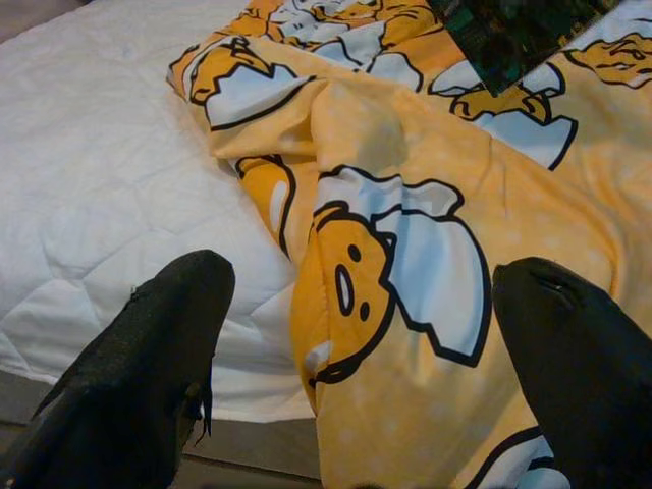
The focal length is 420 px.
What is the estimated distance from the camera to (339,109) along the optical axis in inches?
13.44

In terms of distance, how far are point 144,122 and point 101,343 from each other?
0.589 m

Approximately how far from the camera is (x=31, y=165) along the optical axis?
1.790 feet

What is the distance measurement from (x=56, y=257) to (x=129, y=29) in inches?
30.52

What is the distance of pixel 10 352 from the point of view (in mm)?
436

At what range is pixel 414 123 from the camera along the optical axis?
0.410 meters

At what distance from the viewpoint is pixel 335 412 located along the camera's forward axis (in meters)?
0.269

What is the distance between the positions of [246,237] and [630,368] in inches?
13.22

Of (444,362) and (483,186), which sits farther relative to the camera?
(483,186)

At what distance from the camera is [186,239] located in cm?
39.0

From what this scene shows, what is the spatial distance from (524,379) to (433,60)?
1.743ft

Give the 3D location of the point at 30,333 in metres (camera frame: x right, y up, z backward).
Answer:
(-0.306, -0.089, -0.420)

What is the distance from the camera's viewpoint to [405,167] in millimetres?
345

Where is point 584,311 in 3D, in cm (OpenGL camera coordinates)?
(4.5, -1.1, -7.2)

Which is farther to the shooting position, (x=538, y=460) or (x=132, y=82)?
(x=132, y=82)

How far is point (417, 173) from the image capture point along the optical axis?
34.3cm

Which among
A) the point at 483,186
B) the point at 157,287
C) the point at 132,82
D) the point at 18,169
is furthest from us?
the point at 132,82

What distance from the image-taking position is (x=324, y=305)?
0.275 meters

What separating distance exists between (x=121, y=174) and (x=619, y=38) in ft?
2.028

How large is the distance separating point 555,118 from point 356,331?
11.99 inches

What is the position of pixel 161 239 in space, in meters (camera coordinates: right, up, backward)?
(-0.163, 0.007, -0.399)

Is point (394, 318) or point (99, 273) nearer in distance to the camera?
point (394, 318)

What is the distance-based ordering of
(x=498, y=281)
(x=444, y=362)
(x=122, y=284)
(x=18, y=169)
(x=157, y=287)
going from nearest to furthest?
(x=157, y=287)
(x=498, y=281)
(x=444, y=362)
(x=122, y=284)
(x=18, y=169)
